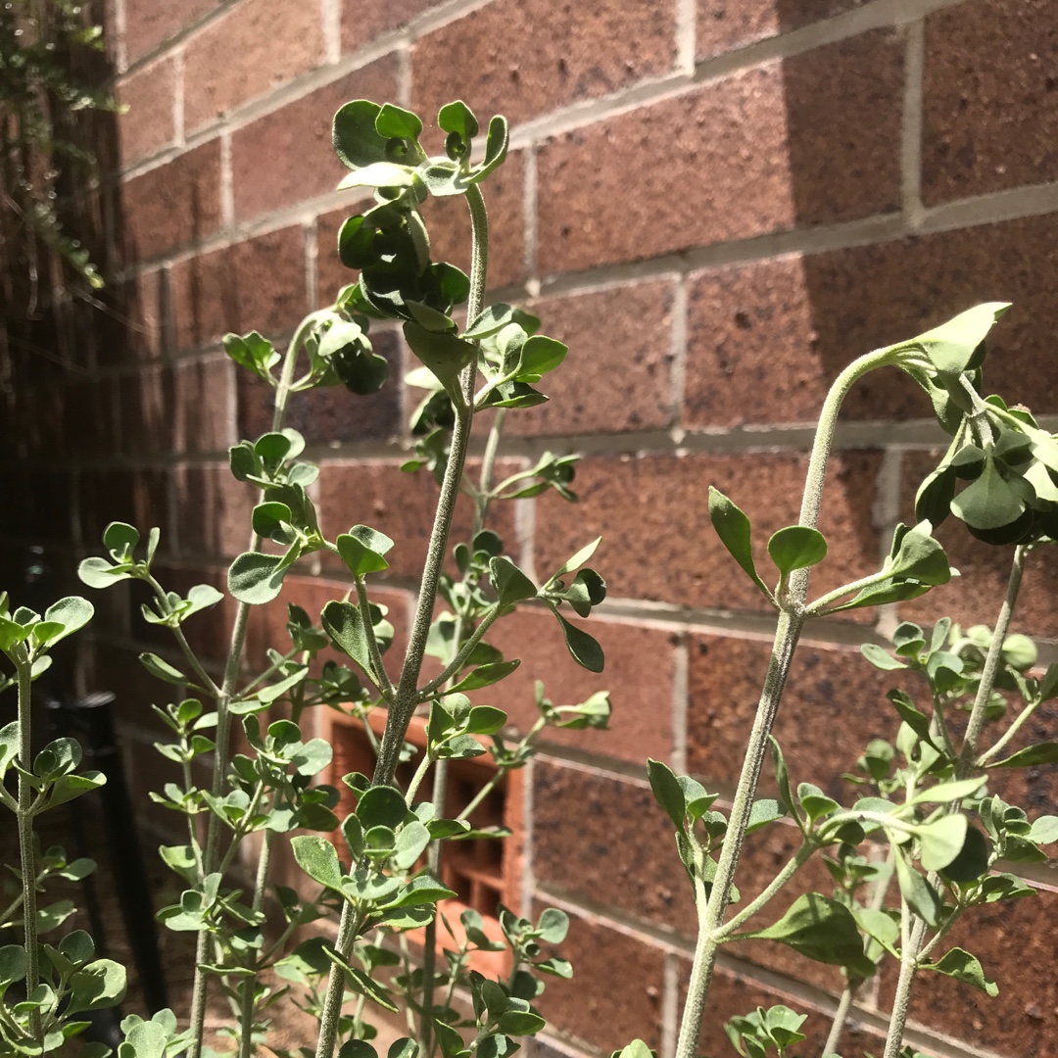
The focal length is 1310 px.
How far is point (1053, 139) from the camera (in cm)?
53.5
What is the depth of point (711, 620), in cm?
66.0
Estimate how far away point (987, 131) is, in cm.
55.5
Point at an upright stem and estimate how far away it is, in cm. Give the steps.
Position in the image: (27, 833)
Opposite edges: (22, 646), (34, 1039)
Apparent size = √((34 − 22)² + (1039 − 646)²) = 393 px
Real size ≈ 12.6 cm
Depth = focal length × real size ÷ apparent size = 1310 × 12.6 ÷ 393 = 42.0 cm
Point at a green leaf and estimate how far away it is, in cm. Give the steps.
Position in the image: (735, 534)
Opposite edges: (710, 486), (768, 598)
Apparent size = √((768 − 710)² + (598 − 486)²) = 126 px
Real size ≈ 3.5 cm
Depth = focal length × real size ÷ apparent size = 1310 × 3.5 ÷ 126 = 36.4 cm
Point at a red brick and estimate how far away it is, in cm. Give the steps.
Position in the image: (729, 160)
Opposite edges: (542, 220), (900, 103)
Apparent size = √((900 − 542)² + (220 − 103)²) = 377 px
Real size ≈ 18.3 cm
Depth = focal length × real size ÷ apparent size = 1310 × 18.3 ÷ 377 = 63.6 cm
